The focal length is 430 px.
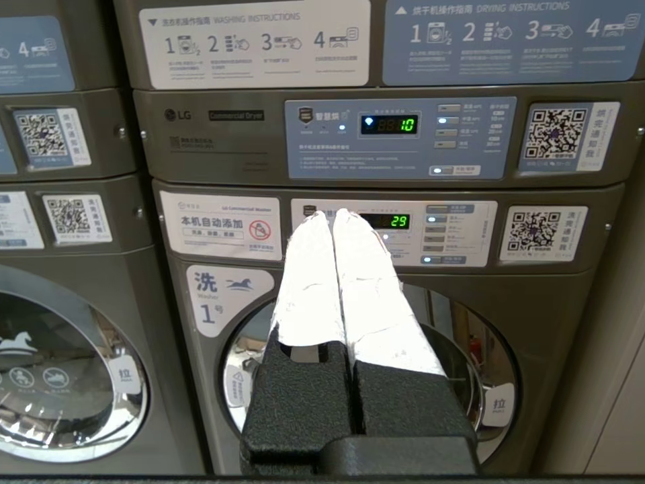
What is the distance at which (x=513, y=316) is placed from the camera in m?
0.70

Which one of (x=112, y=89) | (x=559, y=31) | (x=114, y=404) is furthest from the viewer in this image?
(x=114, y=404)

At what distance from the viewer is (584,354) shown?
2.582 ft

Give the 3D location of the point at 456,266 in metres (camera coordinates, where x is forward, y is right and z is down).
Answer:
(0.650, 0.193, 0.036)

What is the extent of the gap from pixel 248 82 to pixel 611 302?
0.65 meters

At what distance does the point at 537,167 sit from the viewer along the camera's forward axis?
1.891ft

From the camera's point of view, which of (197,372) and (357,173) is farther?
(197,372)

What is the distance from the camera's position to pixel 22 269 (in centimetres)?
73.4

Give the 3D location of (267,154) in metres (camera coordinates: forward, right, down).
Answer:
(0.587, -0.075, -0.117)

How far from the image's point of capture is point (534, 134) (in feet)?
1.82

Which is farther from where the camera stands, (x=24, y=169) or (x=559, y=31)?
(x=24, y=169)

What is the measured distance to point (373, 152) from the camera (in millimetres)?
569

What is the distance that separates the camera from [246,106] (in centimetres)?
55.7

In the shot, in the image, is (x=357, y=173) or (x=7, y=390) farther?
(x=7, y=390)

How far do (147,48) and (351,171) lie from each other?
0.30m

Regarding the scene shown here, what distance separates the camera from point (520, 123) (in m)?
0.55

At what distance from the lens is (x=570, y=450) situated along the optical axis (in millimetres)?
862

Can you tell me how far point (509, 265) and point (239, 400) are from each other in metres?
0.54

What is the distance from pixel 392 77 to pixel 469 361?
48.5 cm

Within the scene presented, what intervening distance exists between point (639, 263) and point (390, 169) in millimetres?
408

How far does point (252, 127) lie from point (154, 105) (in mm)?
140

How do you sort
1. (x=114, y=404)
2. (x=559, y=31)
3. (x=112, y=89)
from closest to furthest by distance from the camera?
(x=559, y=31) < (x=112, y=89) < (x=114, y=404)

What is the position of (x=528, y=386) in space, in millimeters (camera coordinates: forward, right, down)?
(779, 355, 250)
